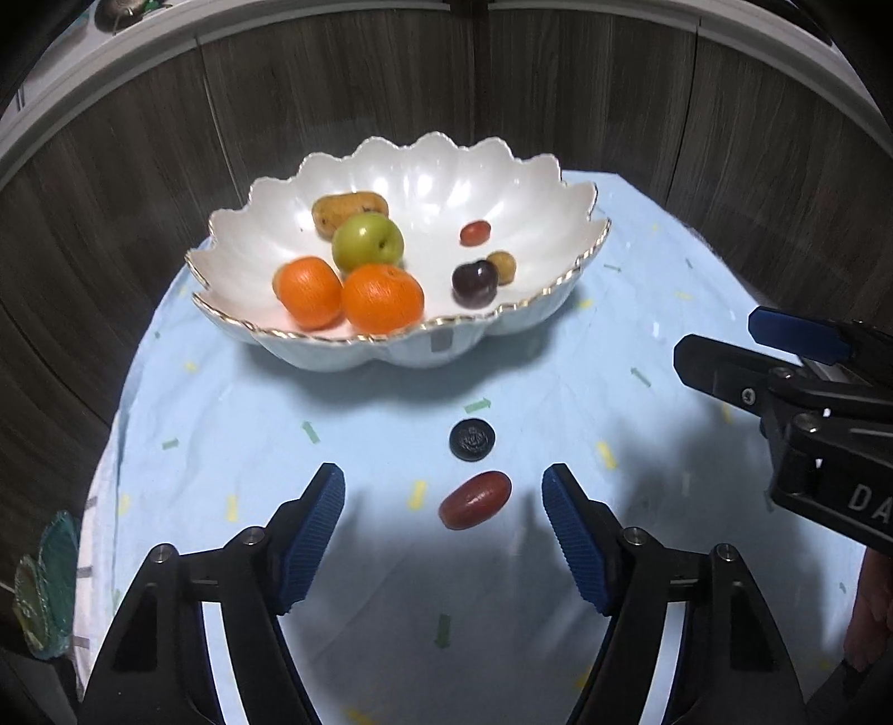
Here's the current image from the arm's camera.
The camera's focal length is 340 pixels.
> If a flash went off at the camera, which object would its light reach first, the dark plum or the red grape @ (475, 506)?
the red grape
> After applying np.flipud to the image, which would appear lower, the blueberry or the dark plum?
the dark plum
